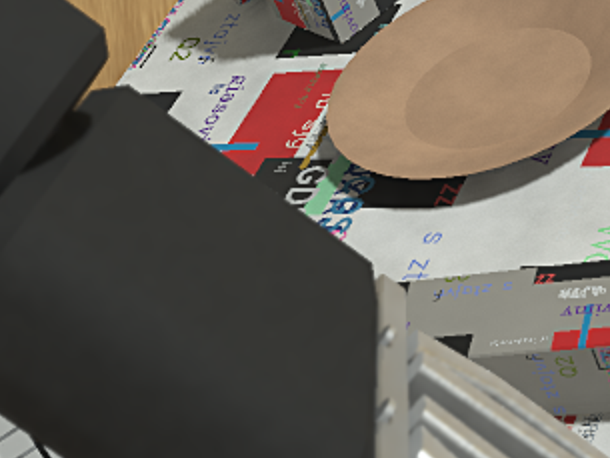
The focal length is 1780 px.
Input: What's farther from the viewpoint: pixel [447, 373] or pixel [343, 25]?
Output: Pixel [343, 25].
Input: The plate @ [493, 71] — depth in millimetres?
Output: 869 mm.
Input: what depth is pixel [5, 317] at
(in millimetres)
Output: 224 mm.
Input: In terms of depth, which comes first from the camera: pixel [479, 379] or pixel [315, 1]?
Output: Pixel [479, 379].
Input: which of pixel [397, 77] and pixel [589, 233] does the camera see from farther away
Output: Pixel [397, 77].
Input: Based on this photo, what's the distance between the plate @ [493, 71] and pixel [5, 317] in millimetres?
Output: 664 mm.
